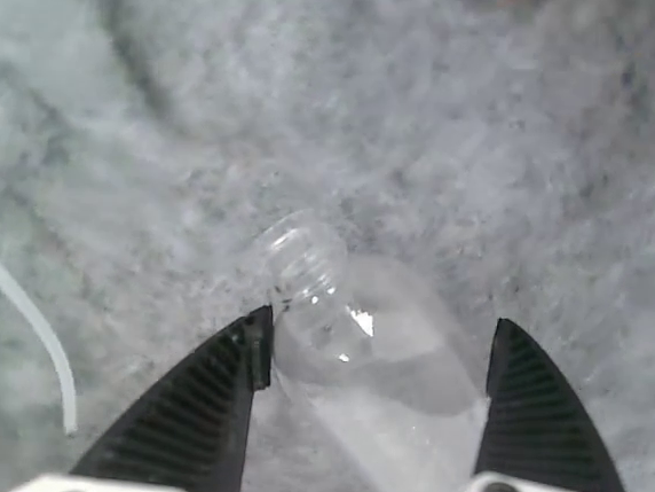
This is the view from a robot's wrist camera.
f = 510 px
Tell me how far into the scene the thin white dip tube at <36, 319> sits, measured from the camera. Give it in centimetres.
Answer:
Depth: 13.6 centimetres.
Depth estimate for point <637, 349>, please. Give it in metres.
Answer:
The depth is 0.152 metres.
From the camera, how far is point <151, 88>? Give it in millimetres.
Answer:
About 117 millimetres.
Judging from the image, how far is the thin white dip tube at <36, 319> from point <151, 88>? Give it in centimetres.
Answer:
About 6.8 centimetres apart.
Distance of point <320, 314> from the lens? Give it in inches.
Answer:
5.1 inches.
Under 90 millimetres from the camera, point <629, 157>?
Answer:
no
